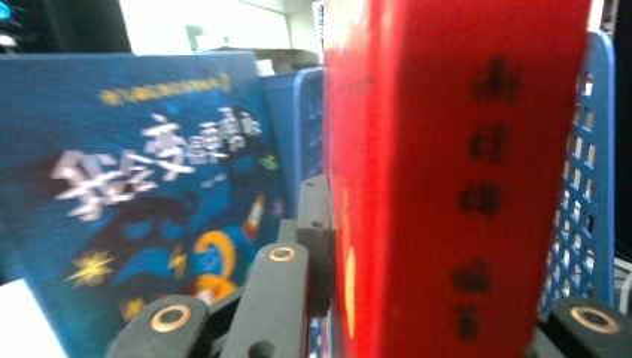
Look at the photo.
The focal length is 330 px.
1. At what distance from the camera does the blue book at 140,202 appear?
0.186 m.
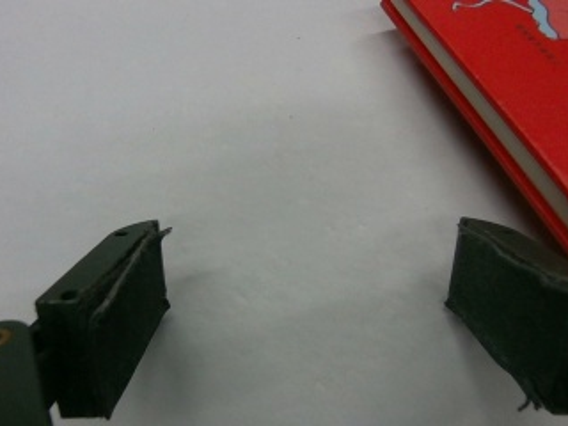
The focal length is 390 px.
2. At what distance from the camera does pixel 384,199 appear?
0.120 m.
